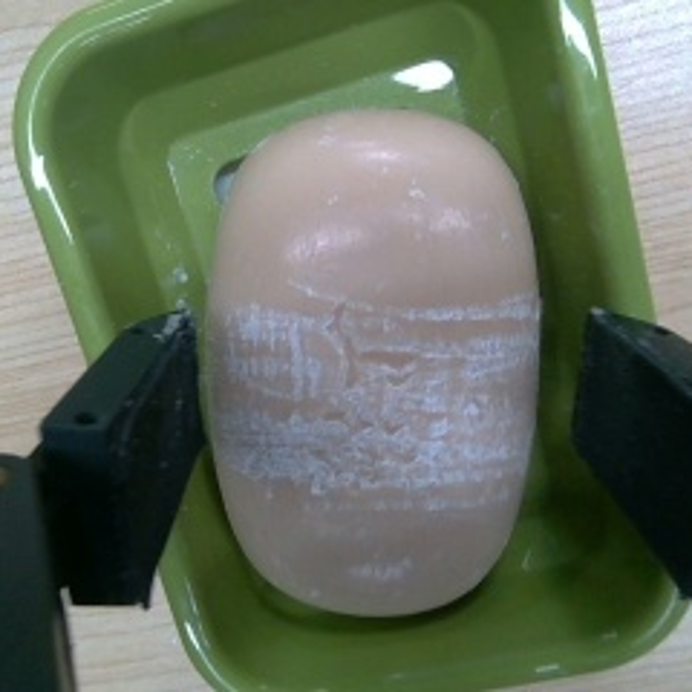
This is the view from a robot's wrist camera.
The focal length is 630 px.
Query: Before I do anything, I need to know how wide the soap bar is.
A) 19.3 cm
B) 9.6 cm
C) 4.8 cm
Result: C
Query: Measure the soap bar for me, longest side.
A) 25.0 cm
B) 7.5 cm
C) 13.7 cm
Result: B
